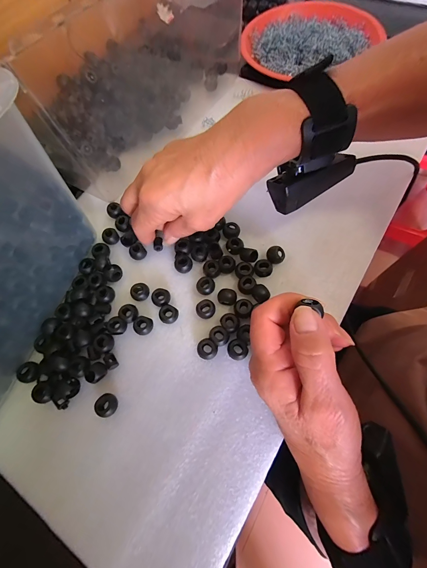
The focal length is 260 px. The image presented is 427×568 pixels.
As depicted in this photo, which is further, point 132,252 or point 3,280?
point 132,252

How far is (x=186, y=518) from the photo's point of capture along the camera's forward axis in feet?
0.69

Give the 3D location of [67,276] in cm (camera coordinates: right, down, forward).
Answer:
(-15.6, -0.8, 28.1)

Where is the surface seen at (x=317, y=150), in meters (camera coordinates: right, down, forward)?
(0.079, -0.102, 0.200)

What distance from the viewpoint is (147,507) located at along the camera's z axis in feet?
0.71

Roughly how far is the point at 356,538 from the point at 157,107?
1.653ft

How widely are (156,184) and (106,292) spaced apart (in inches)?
5.24

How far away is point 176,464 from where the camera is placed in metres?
0.22

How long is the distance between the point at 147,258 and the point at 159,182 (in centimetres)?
11.1

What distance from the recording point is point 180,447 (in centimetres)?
22.8

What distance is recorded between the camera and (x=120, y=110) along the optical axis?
37.8 centimetres

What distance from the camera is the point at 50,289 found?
10.34 inches

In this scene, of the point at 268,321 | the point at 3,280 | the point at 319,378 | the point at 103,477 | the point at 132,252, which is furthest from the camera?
the point at 132,252

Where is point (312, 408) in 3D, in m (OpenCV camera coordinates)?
(0.057, 0.072, 0.152)

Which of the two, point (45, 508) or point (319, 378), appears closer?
point (319, 378)

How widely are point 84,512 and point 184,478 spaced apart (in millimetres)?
93

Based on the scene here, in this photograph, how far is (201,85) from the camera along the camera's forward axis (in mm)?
414

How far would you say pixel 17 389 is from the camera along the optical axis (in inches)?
10.16

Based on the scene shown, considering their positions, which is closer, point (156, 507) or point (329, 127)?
point (329, 127)

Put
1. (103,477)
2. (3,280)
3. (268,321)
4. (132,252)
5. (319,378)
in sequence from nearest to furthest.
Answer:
(319,378), (268,321), (3,280), (103,477), (132,252)

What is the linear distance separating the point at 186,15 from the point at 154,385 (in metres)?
0.68

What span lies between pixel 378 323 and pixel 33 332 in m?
0.49

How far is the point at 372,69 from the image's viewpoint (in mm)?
182
